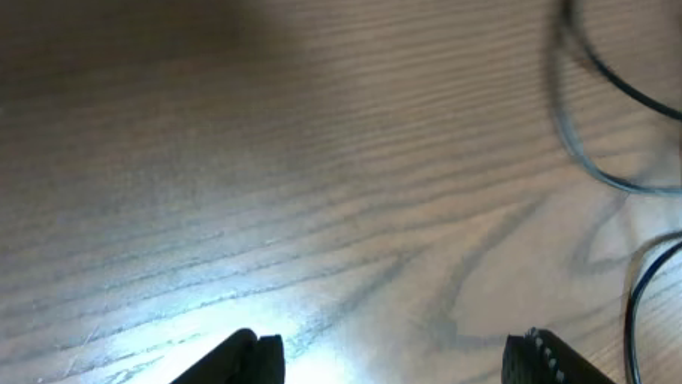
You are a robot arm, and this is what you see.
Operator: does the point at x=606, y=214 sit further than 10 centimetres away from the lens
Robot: yes
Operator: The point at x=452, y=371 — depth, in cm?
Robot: Close to 23.9 centimetres.
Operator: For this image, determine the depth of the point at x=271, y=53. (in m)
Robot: Its depth is about 0.200 metres.
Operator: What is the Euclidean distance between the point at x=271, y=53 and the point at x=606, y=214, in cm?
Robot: approx 21.2 centimetres
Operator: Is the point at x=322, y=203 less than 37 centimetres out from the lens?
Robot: yes
